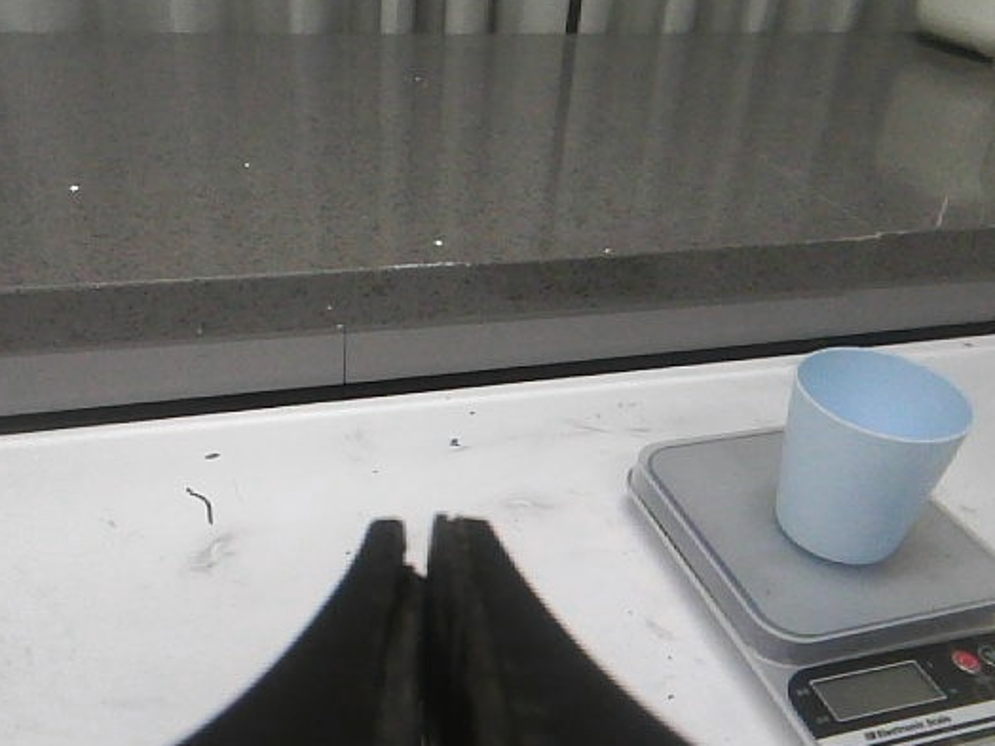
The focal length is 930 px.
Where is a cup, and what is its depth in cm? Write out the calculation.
Position in the image: (908, 435)
Endpoints: (845, 562), (893, 356)
Apparent size = sqrt((893 - 845)^2 + (562 - 356)^2) = 212 px
Real size: about 10.0 cm
Distance = focal length * real size / apparent size = 930 * 10.0 / 212 = 43.9 cm
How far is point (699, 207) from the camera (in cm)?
67.3
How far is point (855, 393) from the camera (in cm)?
44.5
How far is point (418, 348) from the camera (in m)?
0.608
